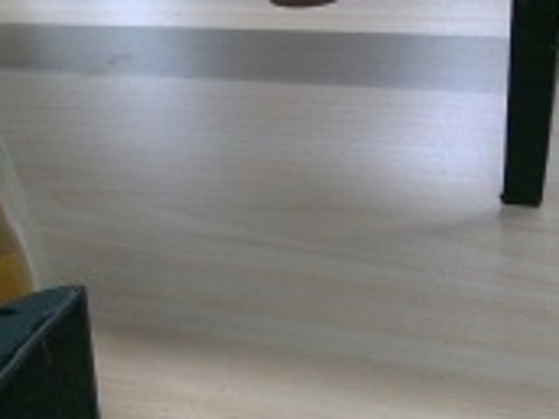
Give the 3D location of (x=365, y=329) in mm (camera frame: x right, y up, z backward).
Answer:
(31, -43, -246)

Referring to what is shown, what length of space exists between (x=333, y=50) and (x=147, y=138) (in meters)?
0.156

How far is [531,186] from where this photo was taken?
0.297m

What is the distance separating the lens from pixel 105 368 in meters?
0.242

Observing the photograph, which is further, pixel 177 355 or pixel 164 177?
pixel 164 177

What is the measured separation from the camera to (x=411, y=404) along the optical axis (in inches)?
8.40

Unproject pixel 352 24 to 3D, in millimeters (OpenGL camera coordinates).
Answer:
(55, 135, -529)

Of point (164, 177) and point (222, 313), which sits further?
point (164, 177)

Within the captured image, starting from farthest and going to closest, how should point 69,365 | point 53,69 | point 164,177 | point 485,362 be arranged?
point 53,69
point 164,177
point 485,362
point 69,365

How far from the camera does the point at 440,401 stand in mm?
213

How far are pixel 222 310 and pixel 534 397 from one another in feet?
0.379

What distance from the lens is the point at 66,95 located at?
46.6cm

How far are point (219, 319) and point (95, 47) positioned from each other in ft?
1.118

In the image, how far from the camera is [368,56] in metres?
0.471

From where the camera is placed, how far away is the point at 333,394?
221 millimetres

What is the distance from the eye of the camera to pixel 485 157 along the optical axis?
34.1cm

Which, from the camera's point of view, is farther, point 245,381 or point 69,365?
point 245,381

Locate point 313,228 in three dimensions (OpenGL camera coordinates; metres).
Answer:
(0.015, -0.009, -0.303)

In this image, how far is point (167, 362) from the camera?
0.243 m

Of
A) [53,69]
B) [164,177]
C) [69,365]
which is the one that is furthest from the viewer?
[53,69]

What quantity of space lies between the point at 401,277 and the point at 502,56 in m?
0.240

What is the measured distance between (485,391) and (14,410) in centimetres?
17.0

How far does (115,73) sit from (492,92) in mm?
248
